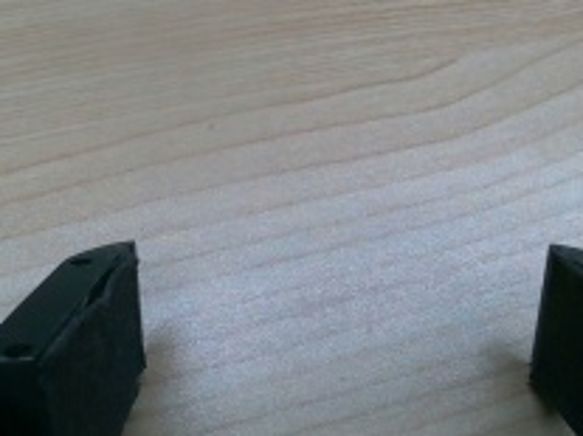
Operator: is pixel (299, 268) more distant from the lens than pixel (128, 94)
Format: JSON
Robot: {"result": false}
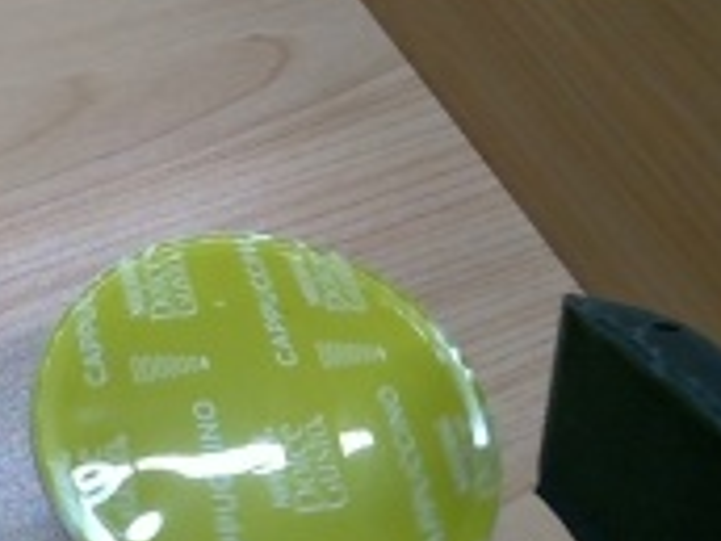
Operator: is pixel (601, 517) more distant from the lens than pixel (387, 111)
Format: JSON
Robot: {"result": false}
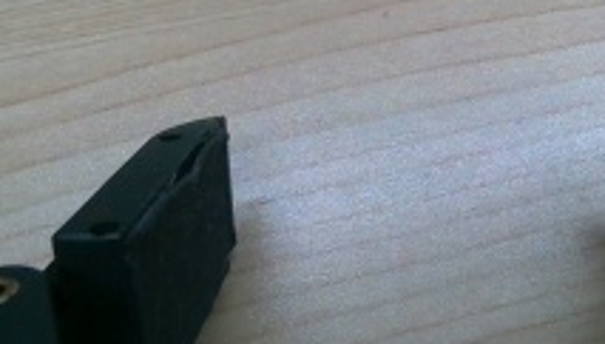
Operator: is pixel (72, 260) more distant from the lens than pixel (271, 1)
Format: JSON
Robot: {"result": false}
